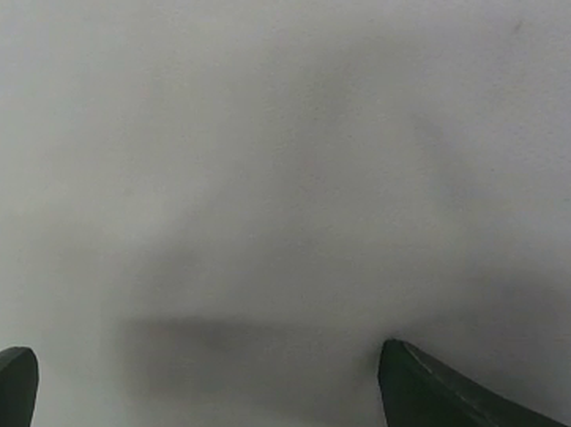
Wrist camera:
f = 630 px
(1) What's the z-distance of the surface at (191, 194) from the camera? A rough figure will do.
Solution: The depth is 16cm.
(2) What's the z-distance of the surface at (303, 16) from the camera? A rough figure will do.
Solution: The depth is 15cm.
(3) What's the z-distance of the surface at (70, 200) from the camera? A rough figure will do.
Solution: The depth is 17cm.
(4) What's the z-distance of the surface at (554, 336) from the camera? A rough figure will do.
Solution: The depth is 14cm.
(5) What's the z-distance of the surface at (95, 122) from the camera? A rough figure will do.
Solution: The depth is 17cm.
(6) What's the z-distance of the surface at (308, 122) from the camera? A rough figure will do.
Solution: The depth is 15cm.
